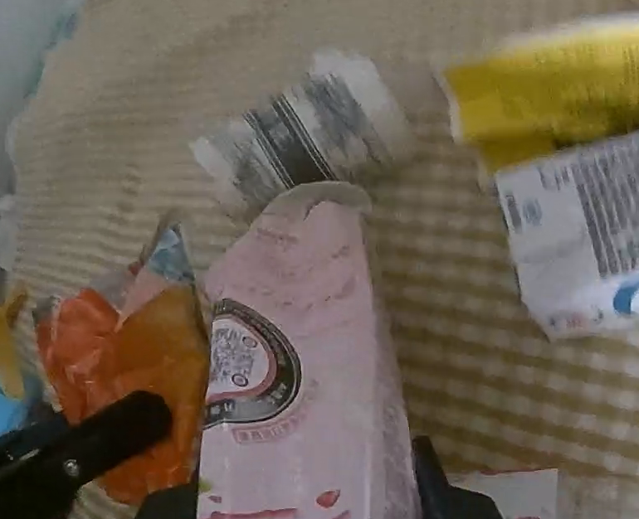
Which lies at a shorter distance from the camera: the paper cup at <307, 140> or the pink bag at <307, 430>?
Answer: pink bag
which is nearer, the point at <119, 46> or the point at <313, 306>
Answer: point at <313, 306>
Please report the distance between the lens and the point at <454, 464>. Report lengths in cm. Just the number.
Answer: 16.3
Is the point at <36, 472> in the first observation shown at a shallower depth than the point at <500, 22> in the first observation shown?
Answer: Yes
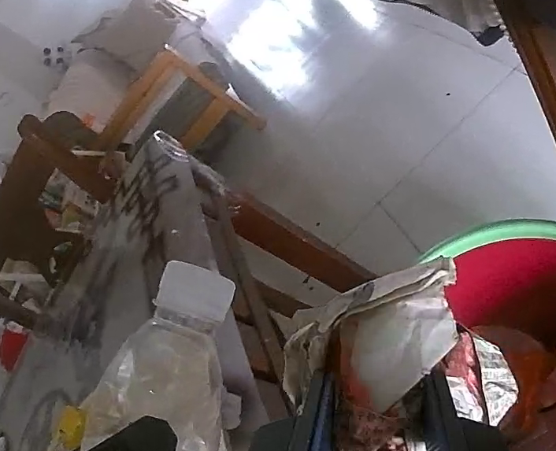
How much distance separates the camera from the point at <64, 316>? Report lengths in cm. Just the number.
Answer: 75.0
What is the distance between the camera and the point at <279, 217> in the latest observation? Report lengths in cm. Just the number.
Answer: 93.3
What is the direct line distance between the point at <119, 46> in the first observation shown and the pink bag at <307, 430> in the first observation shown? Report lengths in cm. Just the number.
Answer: 36.6
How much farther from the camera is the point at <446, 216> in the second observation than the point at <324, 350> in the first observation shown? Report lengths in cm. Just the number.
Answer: 113.5
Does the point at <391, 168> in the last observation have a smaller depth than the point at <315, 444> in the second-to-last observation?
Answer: No
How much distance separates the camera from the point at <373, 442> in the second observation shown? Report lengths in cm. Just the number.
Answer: 11.0
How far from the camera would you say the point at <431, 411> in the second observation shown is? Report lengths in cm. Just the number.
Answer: 9.8
